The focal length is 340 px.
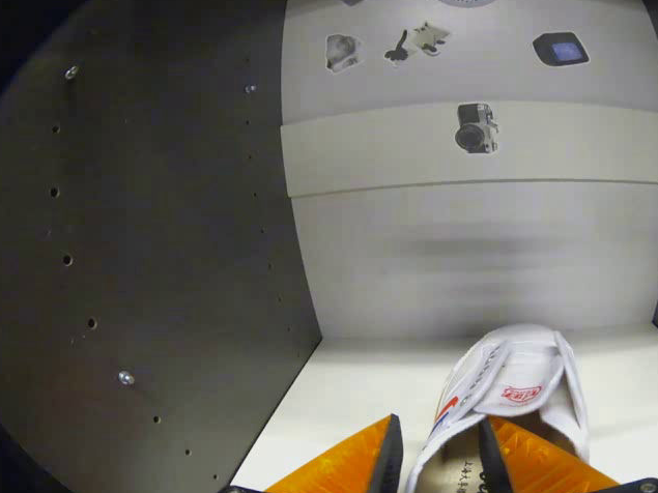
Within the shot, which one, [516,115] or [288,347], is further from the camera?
[288,347]

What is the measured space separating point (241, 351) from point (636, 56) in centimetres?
41.5

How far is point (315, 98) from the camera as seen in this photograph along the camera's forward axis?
0.272m

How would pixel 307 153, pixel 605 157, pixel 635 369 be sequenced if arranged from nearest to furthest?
pixel 635 369 → pixel 605 157 → pixel 307 153

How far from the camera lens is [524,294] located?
25.0 cm

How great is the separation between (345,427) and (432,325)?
136 mm

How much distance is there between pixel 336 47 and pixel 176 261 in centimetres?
23.4

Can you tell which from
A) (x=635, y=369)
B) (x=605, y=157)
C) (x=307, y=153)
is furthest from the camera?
(x=307, y=153)

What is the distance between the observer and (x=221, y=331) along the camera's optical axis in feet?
0.661

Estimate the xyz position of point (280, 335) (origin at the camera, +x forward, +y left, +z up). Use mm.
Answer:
(264, 42, -79)

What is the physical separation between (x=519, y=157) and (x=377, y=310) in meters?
0.195

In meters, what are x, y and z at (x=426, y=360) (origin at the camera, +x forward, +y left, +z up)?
(0.261, -0.078, -0.110)

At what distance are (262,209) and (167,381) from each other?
0.516 feet

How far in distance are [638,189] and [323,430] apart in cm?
32.9

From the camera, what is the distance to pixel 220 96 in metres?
0.206

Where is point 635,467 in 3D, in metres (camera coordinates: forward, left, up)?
(0.085, -0.150, -0.138)

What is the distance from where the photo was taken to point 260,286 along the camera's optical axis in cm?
25.0

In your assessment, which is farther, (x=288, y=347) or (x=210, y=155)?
(x=288, y=347)

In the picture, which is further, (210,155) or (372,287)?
(372,287)

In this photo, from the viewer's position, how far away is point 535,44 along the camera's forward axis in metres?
0.194

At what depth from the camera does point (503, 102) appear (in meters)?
0.218

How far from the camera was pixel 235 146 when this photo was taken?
0.750ft

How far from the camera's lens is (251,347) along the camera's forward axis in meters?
0.226
